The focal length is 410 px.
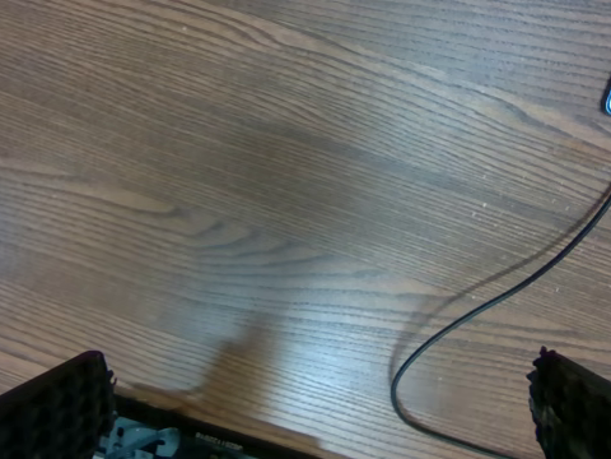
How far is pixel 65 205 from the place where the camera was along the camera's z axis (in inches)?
14.27

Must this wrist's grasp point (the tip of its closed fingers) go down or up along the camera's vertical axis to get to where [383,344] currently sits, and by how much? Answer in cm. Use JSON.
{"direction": "down", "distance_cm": 6.9}

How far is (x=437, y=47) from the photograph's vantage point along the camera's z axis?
306 millimetres

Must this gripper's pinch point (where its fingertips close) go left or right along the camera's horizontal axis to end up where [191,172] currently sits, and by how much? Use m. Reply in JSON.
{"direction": "left", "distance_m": 0.095}

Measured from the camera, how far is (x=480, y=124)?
31.7 centimetres

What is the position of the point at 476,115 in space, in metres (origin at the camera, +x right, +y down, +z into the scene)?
(0.132, -0.088, 0.315)

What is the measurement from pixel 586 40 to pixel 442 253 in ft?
0.616

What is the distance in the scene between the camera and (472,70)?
30.8cm

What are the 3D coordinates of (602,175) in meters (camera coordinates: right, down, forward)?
(0.233, -0.042, 0.318)

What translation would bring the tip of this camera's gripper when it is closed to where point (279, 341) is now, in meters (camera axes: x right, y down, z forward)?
(-0.024, 0.068, 0.282)

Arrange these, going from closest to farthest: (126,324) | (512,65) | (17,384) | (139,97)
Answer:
1. (512,65)
2. (139,97)
3. (126,324)
4. (17,384)

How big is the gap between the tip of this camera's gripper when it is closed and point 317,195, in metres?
0.254

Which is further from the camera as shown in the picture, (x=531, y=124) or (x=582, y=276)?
(x=582, y=276)

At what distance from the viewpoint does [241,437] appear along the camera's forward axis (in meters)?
0.391

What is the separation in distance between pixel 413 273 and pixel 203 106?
0.724 ft

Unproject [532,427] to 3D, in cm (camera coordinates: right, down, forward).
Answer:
(21.2, 18.4, 37.9)

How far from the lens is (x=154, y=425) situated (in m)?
0.385

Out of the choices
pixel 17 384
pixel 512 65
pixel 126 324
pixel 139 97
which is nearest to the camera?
pixel 512 65

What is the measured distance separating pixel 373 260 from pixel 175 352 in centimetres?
20.5

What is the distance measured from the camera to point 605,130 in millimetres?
310

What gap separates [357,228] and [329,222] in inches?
0.94

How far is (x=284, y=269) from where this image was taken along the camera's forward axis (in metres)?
0.360

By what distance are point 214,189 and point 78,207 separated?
12.4 centimetres

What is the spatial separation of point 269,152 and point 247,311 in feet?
0.469

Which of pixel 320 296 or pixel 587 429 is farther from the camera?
pixel 320 296

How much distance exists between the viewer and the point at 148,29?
320 millimetres

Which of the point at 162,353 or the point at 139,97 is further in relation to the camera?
the point at 162,353
